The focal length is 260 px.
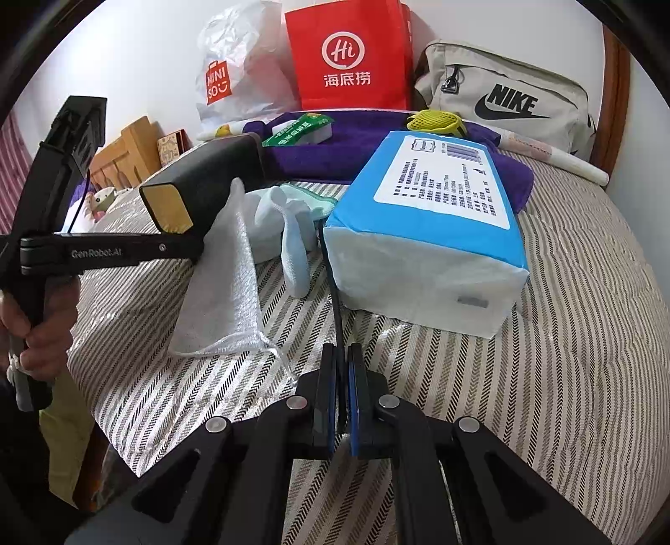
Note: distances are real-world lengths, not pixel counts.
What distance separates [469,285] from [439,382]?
49 mm

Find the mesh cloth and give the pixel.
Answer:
[226, 293]

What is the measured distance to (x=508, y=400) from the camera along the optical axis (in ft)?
0.327

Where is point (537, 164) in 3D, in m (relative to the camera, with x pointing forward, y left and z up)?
(0.297, -0.321, 0.197)

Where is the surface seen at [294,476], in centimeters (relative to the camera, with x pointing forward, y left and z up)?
(9.1, 2.1, -8.5)

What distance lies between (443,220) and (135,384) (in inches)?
7.93

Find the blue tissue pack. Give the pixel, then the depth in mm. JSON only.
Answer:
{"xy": [431, 234], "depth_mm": 95}

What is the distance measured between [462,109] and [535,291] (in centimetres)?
36.6

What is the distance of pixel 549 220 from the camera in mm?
193

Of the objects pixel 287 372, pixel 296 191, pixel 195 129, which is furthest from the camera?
pixel 195 129

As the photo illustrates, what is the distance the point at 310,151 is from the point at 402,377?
0.226 m

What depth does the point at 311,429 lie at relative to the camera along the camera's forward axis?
69 mm

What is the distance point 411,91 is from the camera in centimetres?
38.6

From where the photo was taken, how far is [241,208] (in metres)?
0.153

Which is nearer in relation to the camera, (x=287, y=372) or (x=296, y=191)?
(x=287, y=372)

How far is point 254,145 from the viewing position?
0.763 feet

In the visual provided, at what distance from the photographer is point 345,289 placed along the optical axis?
0.432 ft

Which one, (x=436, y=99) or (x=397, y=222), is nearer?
(x=397, y=222)

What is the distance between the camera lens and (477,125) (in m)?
0.299
